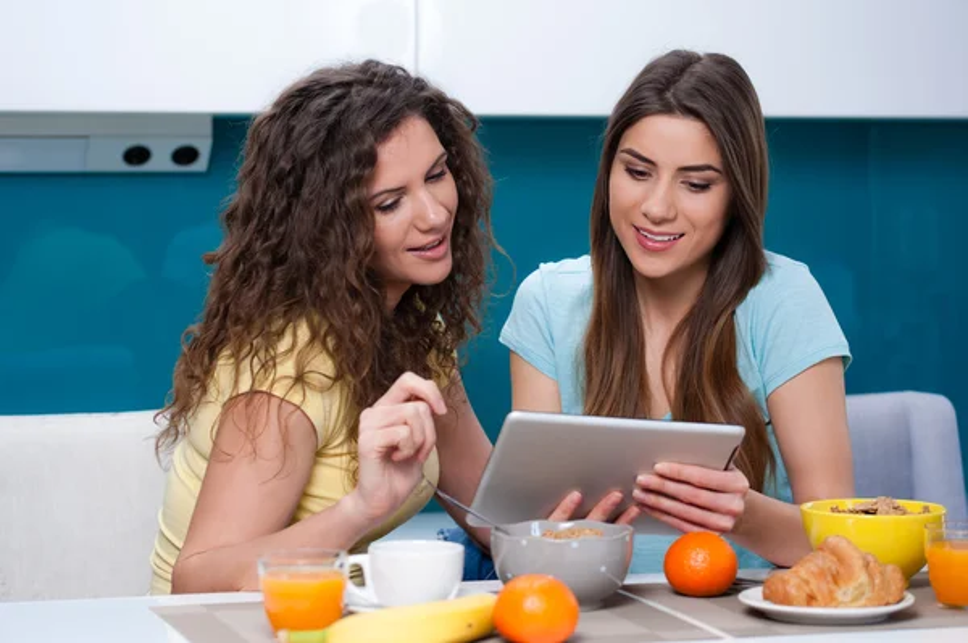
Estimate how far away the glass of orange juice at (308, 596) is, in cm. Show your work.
Edge pixels: (258, 581), (346, 581)
Real size ≈ 7.8 cm
Size in pixels = 346 − 258 = 88 px
Focal length ≈ 1330 px
Depth = focal length × real size / size in pixels = 1330 × 7.8 / 88 = 117.9 cm
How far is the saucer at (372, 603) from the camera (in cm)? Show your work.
Edge pixels: (345, 597), (482, 594)
Real size ≈ 13.1 cm
Size in pixels = √((482 − 345)² + (597 − 594)²) = 137 px
Depth = focal length × real size / size in pixels = 1330 × 13.1 / 137 = 127.2 cm
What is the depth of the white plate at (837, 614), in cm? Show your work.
Edge pixels: (737, 596), (914, 603)
Real size ≈ 16.8 cm
Size in pixels = √((914 − 737)² + (603 − 596)²) = 177 px
Depth = focal length × real size / size in pixels = 1330 × 16.8 / 177 = 126.2 cm
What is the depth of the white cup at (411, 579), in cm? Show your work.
Edge pixels: (349, 576), (463, 570)
Real size ≈ 10.7 cm
Size in pixels = √((463 − 349)² + (576 − 570)²) = 114 px
Depth = focal length × real size / size in pixels = 1330 × 10.7 / 114 = 124.8 cm
